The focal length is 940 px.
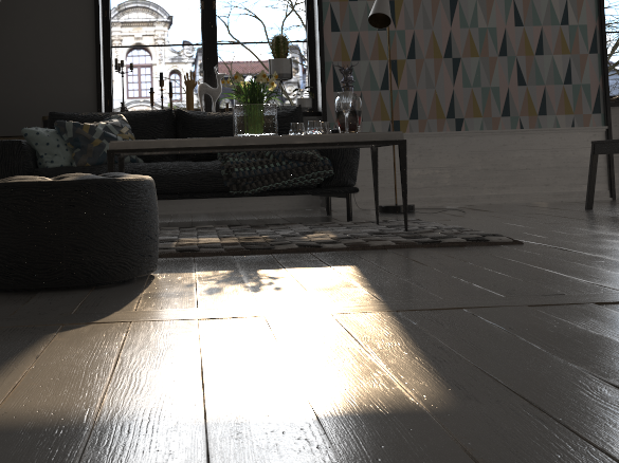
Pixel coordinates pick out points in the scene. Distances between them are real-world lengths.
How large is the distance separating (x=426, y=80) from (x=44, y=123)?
10.0 ft

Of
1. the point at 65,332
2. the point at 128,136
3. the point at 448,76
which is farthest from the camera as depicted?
the point at 448,76

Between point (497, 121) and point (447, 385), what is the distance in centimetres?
640

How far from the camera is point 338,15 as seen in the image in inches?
294

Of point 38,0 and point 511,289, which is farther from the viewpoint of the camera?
point 38,0

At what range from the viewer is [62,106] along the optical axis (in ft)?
23.8

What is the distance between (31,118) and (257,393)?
621 centimetres

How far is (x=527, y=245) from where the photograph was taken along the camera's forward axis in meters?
3.93

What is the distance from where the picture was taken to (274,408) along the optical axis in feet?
4.63

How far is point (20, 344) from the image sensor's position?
196 centimetres

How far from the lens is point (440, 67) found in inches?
300

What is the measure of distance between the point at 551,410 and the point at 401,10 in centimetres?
651

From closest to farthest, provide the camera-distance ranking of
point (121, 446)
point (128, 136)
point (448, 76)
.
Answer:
point (121, 446) < point (128, 136) < point (448, 76)

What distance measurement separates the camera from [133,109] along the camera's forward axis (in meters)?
37.6

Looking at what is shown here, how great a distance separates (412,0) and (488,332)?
5951 mm

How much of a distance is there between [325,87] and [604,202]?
2.31m

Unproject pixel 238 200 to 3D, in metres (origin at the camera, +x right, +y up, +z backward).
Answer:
(-0.59, 0.26, -7.75)

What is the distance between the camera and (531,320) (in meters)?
2.11

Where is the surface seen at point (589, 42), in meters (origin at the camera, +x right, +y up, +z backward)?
(2.29, 1.55, -7.76)

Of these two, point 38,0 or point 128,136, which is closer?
point 128,136

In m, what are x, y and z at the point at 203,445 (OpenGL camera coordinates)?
(-0.14, -0.27, -1.23)

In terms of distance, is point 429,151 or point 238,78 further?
point 429,151

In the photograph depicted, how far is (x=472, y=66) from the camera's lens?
7646 mm
